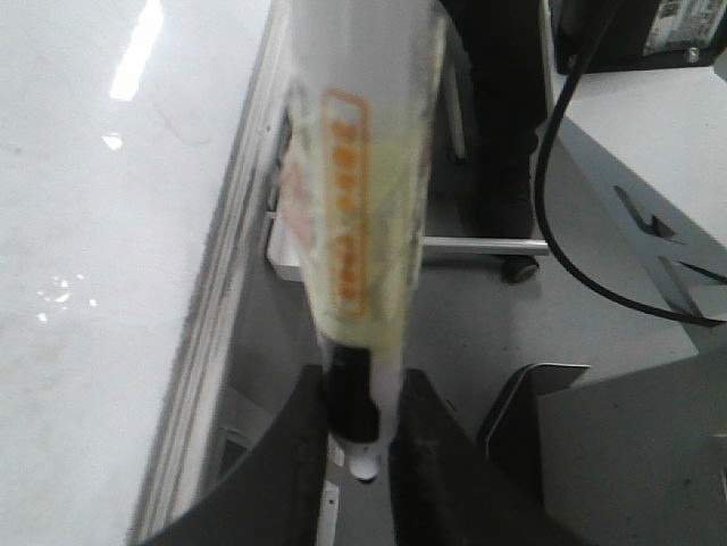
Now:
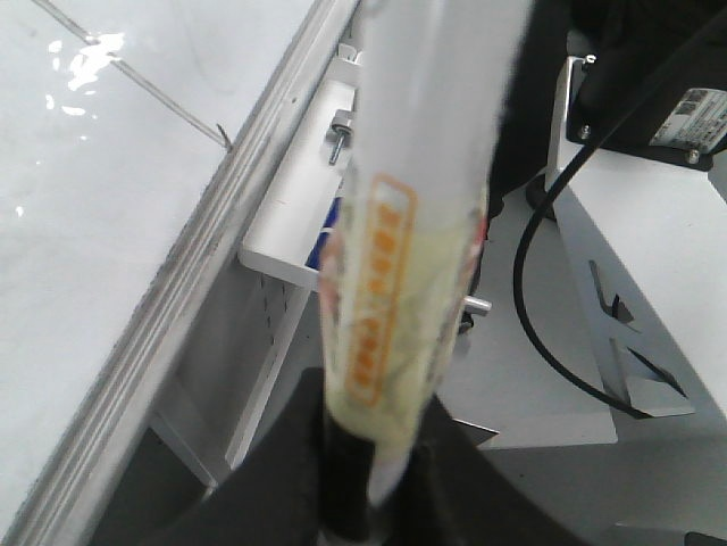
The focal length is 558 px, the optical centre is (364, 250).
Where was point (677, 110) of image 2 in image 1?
[660, 14]
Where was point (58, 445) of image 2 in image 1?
[136, 496]
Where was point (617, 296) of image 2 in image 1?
[652, 215]
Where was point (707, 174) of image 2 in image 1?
[712, 68]
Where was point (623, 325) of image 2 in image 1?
[667, 241]
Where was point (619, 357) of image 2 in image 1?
[673, 272]
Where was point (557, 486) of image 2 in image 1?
[651, 409]
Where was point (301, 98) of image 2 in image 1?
[274, 124]
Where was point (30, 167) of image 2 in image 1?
[48, 268]
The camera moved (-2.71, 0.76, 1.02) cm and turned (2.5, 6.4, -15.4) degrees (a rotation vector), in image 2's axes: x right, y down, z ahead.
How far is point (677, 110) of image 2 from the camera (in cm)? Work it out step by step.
In image 1: (660, 14)
Lens distortion: small
With the camera's turn undone = (660, 14) rotated by (-2.5, -6.4, 15.4) degrees = (626, 126)
Parallax in x = 626 - 677 = -51 px
Pixels from centre = 626 - 364 = 262 px
Depth = (focal length · move right - pixels from centre · move ahead) / parallax = (558 · (-2.71) - 262 · 1.02) / (-51) = (-1512.18 - 267.24) / (-51) = -1779.42 / (-51) = 34.9 cm
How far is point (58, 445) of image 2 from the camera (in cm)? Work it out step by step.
In image 1: (136, 496)
Lens distortion: small
With the camera's turn undone = (136, 496) rotated by (-2.5, -6.4, 15.4) degrees = (-12, 457)
Parallax in x = -12 - 58 = -70 px
Pixels from centre = -12 - 364 = -376 px
Depth = (focal length · move right - pixels from centre · move ahead) / parallax = (558 · (-2.71) - (-376) · 1.02) / (-70) = (-1512.18 - (-383.52)) / (-70) = -1128.66 / (-70) = 16.1 cm
